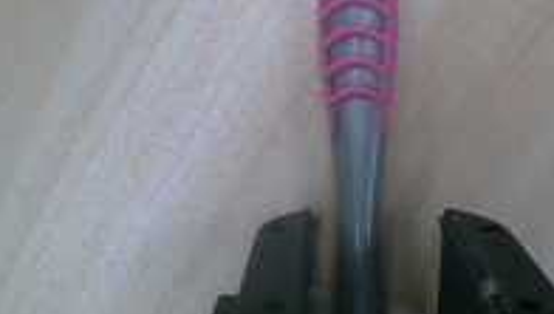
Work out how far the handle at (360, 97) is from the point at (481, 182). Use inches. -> My estimate is 1.5 in.
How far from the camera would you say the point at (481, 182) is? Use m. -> I'd estimate 0.111 m.
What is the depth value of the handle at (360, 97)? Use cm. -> The camera is 8.7 cm from the handle at (360, 97).
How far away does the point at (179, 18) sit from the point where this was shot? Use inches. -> Roughly 4.5 in.
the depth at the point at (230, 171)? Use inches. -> Somewhere near 4.4 in.
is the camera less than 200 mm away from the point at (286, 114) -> yep
